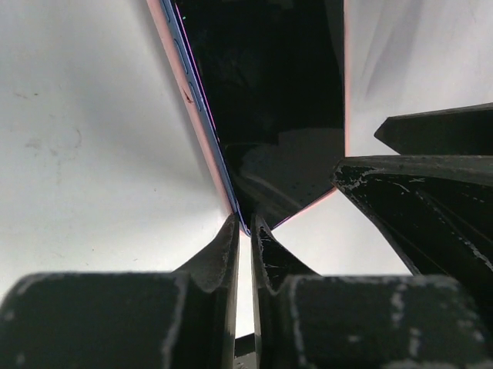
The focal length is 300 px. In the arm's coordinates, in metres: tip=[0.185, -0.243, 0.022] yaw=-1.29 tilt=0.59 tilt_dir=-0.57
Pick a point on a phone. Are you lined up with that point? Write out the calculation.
Phone: pixel (257, 64)
Going straight down, the gripper lands at: (236, 208)
Error right in the image ≈ 0.003 m
Error up in the image ≈ 0.071 m
Image right, in the arm's axes = (cos(yaw), sin(yaw)) = (cos(-1.29), sin(-1.29)) = (0.277, -0.961)
Image up, in the arm's axes = (-sin(yaw), cos(yaw)) = (0.961, 0.277)
Move = error right × image right + error up × image up = 0.003 × (0.277, -0.961) + 0.071 × (0.961, 0.277) = (0.069, 0.017) m
New position = tip + move = (0.185, -0.243) + (0.069, 0.017) = (0.254, -0.226) m
Distance to move = √(0.069² + 0.017²) = 0.071 m
Lined up (within 0.02 m)? 0.071 ≥ 0.02, so no
